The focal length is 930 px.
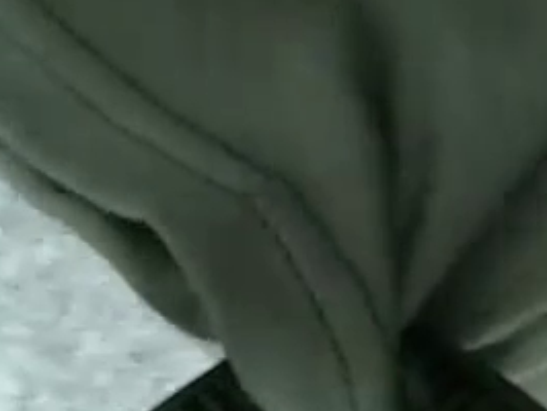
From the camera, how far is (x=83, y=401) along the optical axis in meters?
0.185

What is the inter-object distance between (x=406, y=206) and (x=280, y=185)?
0.019 meters

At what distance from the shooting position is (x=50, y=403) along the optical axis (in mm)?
186

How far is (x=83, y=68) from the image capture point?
0.417 feet

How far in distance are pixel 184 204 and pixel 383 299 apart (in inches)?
1.23

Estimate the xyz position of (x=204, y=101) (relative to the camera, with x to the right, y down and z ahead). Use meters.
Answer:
(-0.009, -0.014, 0.128)

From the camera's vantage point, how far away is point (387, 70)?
0.430ft

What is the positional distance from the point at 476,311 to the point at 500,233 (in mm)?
12

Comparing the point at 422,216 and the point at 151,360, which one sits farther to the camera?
the point at 151,360

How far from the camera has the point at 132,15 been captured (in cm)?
12.7

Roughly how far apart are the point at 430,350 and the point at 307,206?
2.6 centimetres

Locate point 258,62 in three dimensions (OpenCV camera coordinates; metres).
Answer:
(-0.002, -0.020, 0.127)

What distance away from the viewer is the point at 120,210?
0.132 meters

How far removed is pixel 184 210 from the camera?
129mm

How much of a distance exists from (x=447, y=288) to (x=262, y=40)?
4.6 centimetres

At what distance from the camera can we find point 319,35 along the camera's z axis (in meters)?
0.128

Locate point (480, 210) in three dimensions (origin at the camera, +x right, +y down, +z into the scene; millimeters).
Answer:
(31, 1, 136)

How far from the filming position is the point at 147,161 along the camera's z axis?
129 mm

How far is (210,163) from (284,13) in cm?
2.3
